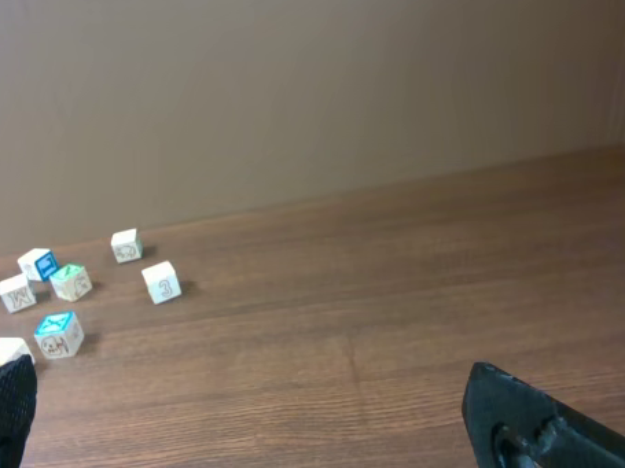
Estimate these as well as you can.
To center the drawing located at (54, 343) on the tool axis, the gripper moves 18.0 cm to the left and 19.9 cm down.
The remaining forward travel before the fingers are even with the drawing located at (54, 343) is 24.7 cm.
